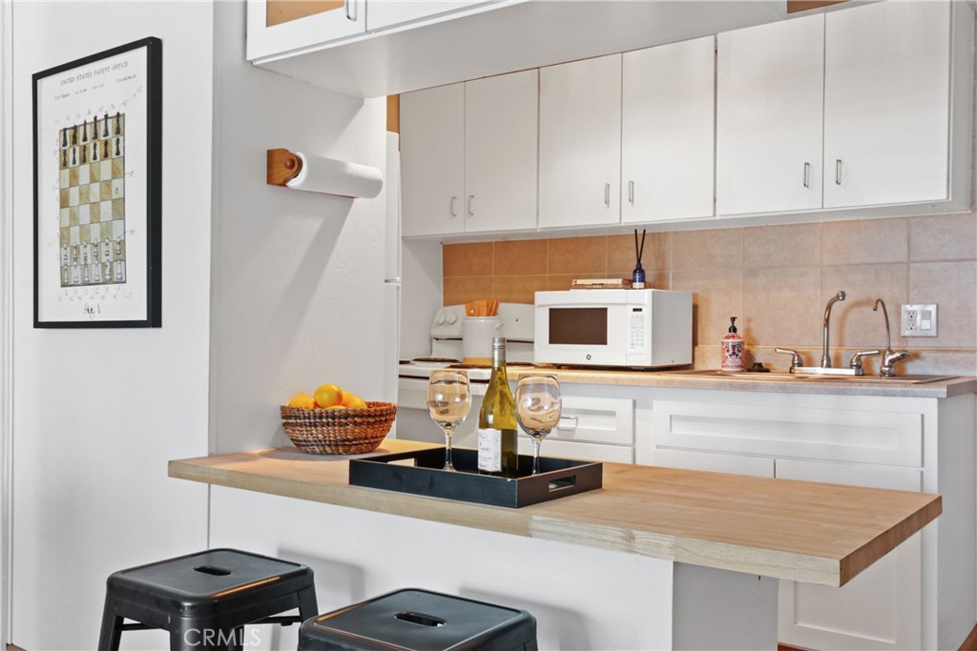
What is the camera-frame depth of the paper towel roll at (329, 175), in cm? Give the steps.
Edges: (297, 173), (383, 187)
True size parallel to the image plane ~ 21.4 cm
Size in the image = sqrt((383 - 297)**2 + (187 - 173)**2) = 87 px
Focal length ~ 910 px
Depth = focal length * true size / size in the image = 910 * 21.4 / 87 = 223.8 cm
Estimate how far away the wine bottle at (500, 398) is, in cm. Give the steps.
Edges: (497, 337), (497, 474)
True size parallel to the image plane ~ 24.8 cm
Size in the image = 474 - 337 = 137 px
Depth = focal length * true size / size in the image = 910 * 24.8 / 137 = 164.7 cm
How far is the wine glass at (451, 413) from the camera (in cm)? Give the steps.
Edges: (448, 368), (448, 471)
True size parallel to the image plane ~ 18.9 cm
Size in the image = 471 - 368 = 103 px
Depth = focal length * true size / size in the image = 910 * 18.9 / 103 = 167.0 cm
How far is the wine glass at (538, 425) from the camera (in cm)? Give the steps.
Edges: (537, 374), (537, 473)
True size parallel to the image plane ~ 16.9 cm
Size in the image = 473 - 374 = 99 px
Depth = focal length * true size / size in the image = 910 * 16.9 / 99 = 155.3 cm
